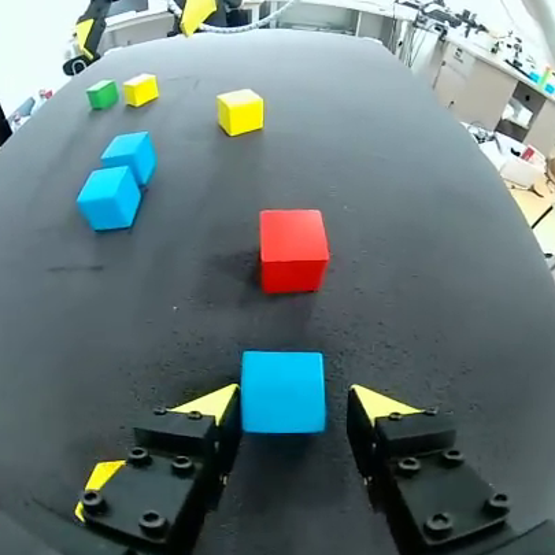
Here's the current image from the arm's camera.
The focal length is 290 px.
Lowering the maximum range of a depth filter until one of the yellow cube at (x=240, y=108) or the blue cube at (x=282, y=383) is dropped, which goes first?
the yellow cube
Rotate this image 180 degrees: would the red cube at (x=295, y=250) then appear higher than the blue cube at (x=282, y=383)?
no
